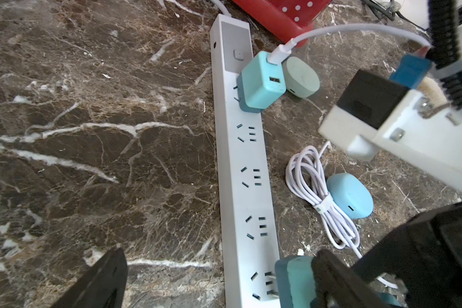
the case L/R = right
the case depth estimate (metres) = 0.27
